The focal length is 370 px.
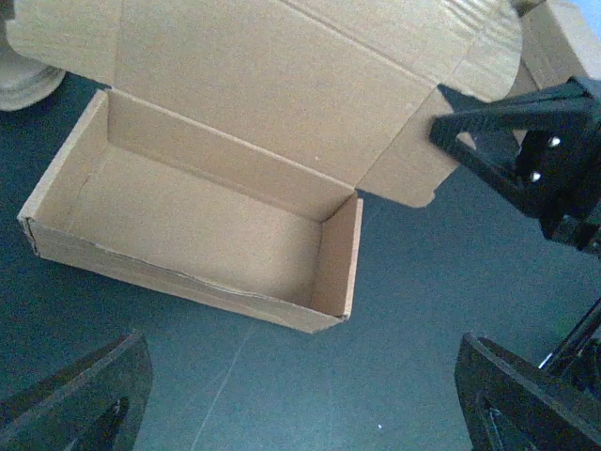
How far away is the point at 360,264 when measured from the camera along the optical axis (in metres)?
0.317

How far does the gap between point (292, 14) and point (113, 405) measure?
0.186m

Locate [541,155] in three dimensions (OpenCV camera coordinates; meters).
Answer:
(0.127, -0.039, 0.193)

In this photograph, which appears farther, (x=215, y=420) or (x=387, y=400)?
(x=387, y=400)

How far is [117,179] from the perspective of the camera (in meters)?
0.249

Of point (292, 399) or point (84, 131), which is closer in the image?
point (84, 131)

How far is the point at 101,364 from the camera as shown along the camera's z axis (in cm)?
7.4

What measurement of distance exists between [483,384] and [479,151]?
0.556 feet

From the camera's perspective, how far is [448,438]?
299 mm

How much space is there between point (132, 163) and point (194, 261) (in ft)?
0.270

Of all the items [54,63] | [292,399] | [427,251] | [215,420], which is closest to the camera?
[54,63]

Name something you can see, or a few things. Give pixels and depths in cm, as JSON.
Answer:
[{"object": "tray", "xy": [197, 226], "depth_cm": 26.3}]

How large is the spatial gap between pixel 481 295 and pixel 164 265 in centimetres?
30.6

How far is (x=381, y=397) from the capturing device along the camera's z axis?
285mm

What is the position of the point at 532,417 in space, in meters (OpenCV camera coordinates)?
(0.041, 0.034, 0.065)

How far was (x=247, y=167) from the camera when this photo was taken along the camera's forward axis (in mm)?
263

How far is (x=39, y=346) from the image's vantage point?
201mm

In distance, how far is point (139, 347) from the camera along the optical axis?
3.54 inches
